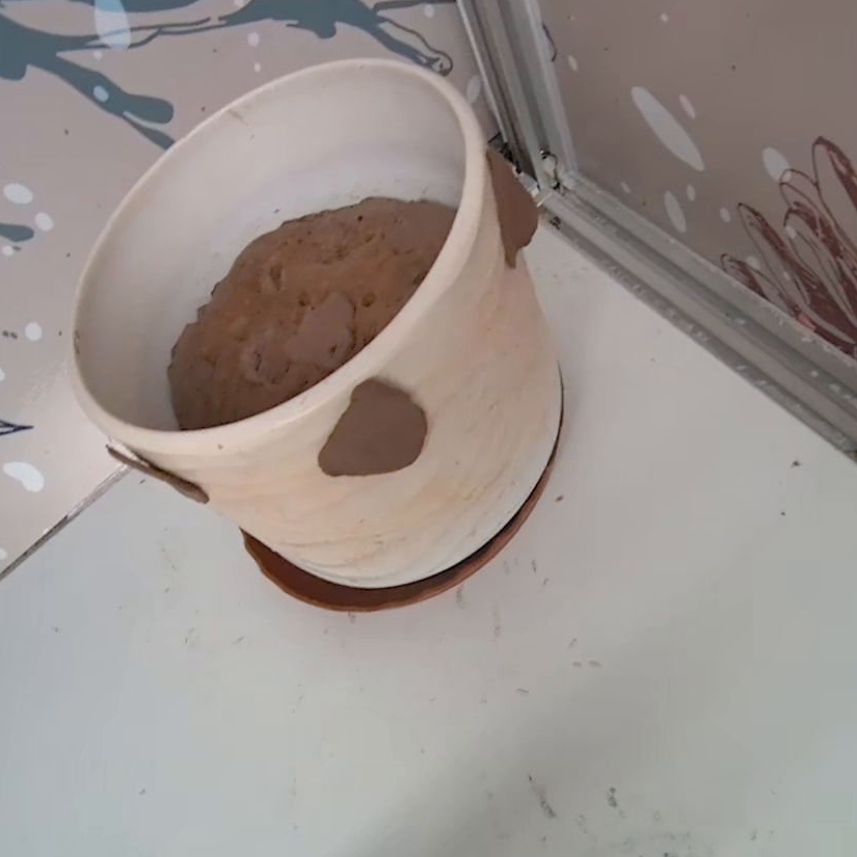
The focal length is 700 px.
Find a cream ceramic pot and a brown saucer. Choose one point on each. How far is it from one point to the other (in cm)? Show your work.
Cream ceramic pot: pixel (352, 131), depth ≈ 36.4 cm
Brown saucer: pixel (338, 598), depth ≈ 38.9 cm
Difference in the image plane ≈ 23.0 cm
Depth difference = 38.9 - 36.4 = 2.5 cm
Total distance = sqrt(difference in the image plane^2 + depth difference^2) = sqrt(23.0^2 + 2.5^2) = 23.1 cm
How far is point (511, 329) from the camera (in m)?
0.302
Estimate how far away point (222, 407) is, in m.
0.356
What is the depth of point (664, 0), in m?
0.371
